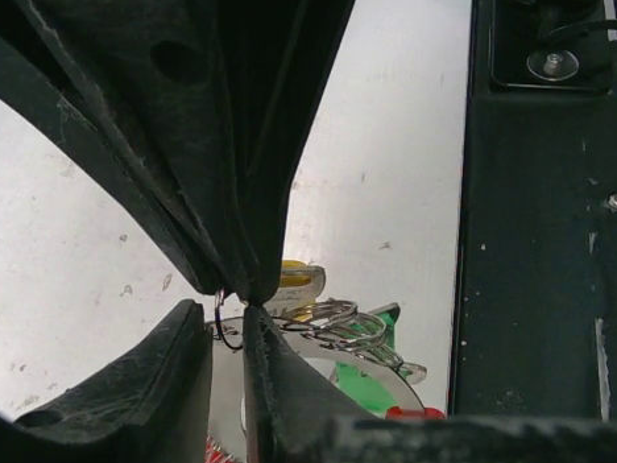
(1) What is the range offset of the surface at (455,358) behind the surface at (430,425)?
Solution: The surface at (455,358) is farther by 25.6cm.
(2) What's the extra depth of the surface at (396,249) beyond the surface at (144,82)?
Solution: Around 24.5cm deeper.
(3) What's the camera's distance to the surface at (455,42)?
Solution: The depth is 41.4cm.
